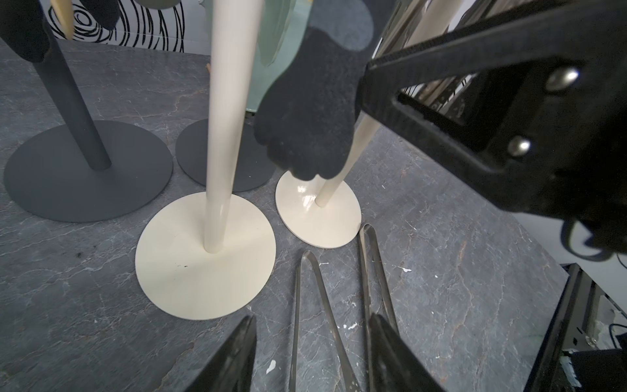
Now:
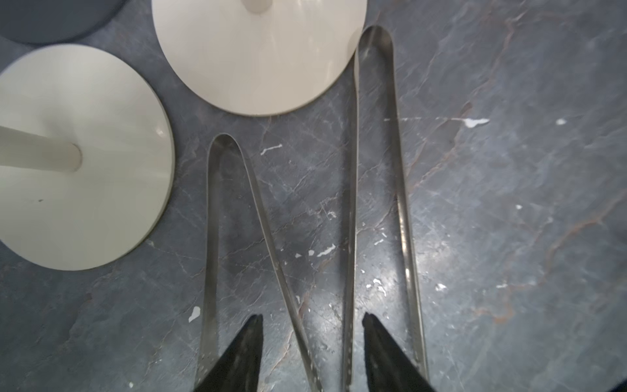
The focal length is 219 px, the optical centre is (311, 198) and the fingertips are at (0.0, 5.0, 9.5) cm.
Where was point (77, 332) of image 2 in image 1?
[169, 380]
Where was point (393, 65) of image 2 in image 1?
[376, 239]
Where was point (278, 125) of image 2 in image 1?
[326, 253]
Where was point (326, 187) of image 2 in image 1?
[349, 288]
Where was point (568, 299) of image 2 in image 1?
[466, 368]
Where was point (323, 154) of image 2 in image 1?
[347, 271]
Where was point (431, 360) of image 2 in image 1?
out of view
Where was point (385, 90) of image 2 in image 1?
[371, 248]
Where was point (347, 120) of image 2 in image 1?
[357, 258]
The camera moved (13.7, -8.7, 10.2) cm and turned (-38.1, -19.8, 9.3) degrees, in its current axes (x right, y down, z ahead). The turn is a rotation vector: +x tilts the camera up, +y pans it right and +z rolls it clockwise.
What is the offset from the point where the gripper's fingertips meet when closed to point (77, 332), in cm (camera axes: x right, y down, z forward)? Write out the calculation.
Match in image 1: (169, 380)
Lens distortion: small
With the camera's turn undone = (169, 380) rotated by (38.1, 19.8, -9.3) degrees = (291, 204)
Shift in x = 291 − 77 = 214 px
Pixels from centre = 291 − 311 = -20 px
Depth = (focal length × move right − pixels from centre × move ahead) ÷ shift = (219 × 13.7 − (-20) × 10.2) ÷ 214 = (3000.3 − (-204)) ÷ 214 = 3204.3 ÷ 214 = 15.0 cm
Right of the camera ≈ -16.1 cm
Down from the camera ≈ 8.6 cm
From the fingertips = (right, down, depth) − fingertips = (-16.1, 8.6, 15.0) − (0.0, 5.0, 9.5) = (-16.1, 3.6, 5.5) cm
Would the fingertips close on that exact spot? no
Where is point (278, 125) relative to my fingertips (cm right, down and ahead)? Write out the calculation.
Match in image 1: (326, 253)
Lens distortion: small
With the camera's turn undone = (326, 253) rotated by (38.1, 19.8, -9.3) degrees = (411, 86)
Shift in x = 411 − 278 = 133 px
Pixels from centre = 411 − 311 = 100 px
Depth = (focal length × move right − pixels from centre × move ahead) ÷ shift = (219 × 13.7 − 100 × 10.2) ÷ 133 = (3000.3 − 1020) ÷ 133 = 1980.3 ÷ 133 = 14.9 cm
Right of the camera ≈ -2.2 cm
Down from the camera ≈ -4.6 cm
From the fingertips = (right, down, depth) − fingertips = (-2.2, -4.6, 14.9) − (0.0, 5.0, 9.5) = (-2.2, -9.6, 5.4) cm
Would the fingertips close on that exact spot? no
